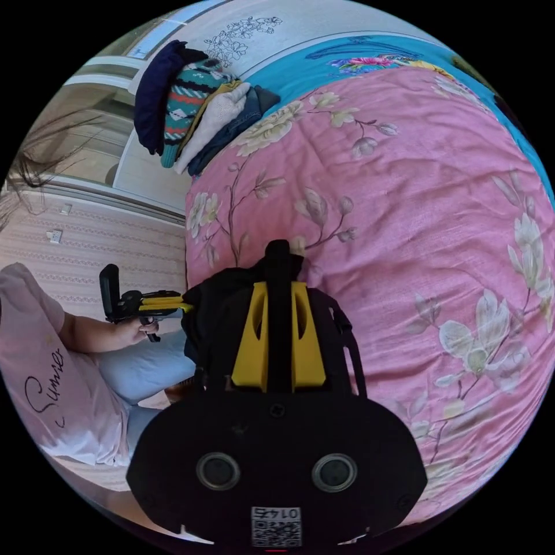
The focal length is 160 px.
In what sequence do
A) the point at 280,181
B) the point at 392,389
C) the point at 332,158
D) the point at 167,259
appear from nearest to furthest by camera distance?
the point at 392,389, the point at 332,158, the point at 280,181, the point at 167,259

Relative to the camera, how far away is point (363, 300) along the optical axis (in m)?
0.164

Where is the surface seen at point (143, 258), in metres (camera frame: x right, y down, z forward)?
(-1.284, -0.244, 1.211)

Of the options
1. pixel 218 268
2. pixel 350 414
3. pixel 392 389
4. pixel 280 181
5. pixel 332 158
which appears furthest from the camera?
pixel 218 268

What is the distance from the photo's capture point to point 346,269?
0.176 meters

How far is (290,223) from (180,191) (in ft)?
5.134

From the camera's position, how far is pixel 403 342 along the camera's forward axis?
0.138 m

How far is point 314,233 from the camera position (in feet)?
0.653

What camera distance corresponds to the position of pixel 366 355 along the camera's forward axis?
15.9 cm

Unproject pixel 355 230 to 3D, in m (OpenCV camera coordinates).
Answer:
(0.088, -0.061, 0.171)

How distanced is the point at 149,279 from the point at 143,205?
736mm

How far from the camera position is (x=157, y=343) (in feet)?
1.395

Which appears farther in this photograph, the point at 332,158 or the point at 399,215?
the point at 332,158

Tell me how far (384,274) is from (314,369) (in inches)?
5.54

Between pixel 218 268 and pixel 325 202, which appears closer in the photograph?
pixel 325 202

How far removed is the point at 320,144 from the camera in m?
0.201

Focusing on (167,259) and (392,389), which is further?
(167,259)

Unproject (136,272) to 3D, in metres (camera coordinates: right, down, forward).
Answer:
(-1.300, -0.109, 1.142)

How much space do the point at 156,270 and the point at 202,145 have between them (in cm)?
137.0

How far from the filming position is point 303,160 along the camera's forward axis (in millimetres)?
218

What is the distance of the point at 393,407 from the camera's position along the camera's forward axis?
0.134m

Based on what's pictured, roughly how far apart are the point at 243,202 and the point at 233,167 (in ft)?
0.403

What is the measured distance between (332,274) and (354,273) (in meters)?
0.027
